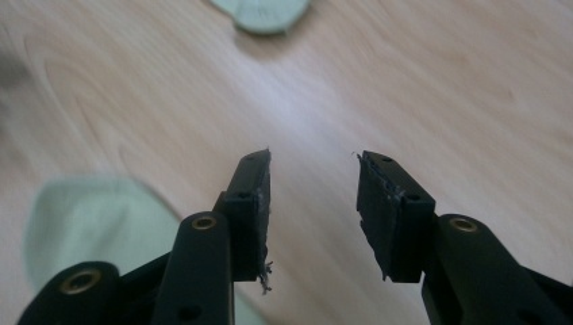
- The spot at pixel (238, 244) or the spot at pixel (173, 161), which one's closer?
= spot at pixel (238, 244)
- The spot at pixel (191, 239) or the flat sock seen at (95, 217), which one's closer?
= spot at pixel (191, 239)
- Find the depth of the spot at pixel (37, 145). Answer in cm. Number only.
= 18.6
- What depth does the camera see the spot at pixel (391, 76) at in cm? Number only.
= 21.4
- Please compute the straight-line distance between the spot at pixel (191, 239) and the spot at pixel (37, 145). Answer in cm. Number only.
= 18.5
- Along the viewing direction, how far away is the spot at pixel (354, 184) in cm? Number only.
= 18.7
